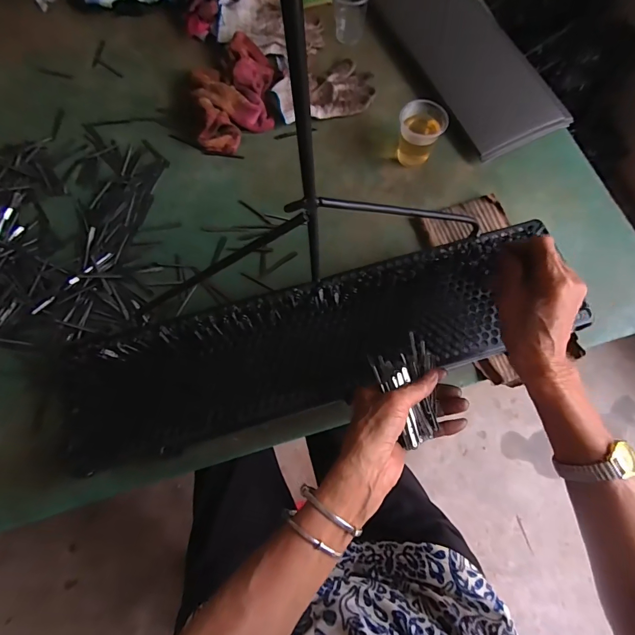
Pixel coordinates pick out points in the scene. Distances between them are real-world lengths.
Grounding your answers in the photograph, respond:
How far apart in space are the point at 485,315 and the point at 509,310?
0.074 metres

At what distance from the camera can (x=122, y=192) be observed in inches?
22.23

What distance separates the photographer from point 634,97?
3.688 ft

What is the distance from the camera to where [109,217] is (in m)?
0.551

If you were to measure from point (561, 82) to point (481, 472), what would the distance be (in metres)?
1.110

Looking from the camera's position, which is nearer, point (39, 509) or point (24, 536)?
point (39, 509)

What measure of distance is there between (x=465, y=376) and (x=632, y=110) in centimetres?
124.1

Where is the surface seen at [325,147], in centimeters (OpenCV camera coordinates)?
(1.3, -27.3, 59.8)

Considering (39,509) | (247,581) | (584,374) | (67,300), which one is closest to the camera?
(247,581)

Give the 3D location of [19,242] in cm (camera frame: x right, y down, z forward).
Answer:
(-42.4, -10.7, 53.0)

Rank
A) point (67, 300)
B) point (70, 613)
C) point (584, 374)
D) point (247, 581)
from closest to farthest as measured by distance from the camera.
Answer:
point (247, 581)
point (67, 300)
point (70, 613)
point (584, 374)

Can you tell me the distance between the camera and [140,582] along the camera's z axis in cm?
92.3

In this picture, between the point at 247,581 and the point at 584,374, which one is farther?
the point at 584,374

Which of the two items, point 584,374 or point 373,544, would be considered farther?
point 584,374

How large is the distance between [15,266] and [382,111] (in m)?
0.601

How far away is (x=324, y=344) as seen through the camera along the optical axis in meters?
0.432

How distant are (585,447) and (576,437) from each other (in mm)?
10

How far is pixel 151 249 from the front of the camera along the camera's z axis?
1.786 ft

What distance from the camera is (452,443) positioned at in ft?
3.255

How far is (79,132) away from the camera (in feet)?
1.961

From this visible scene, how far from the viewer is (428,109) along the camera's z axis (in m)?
0.538

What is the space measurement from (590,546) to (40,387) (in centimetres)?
63.3

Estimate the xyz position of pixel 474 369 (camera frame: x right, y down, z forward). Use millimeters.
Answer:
(205, 67, 484)
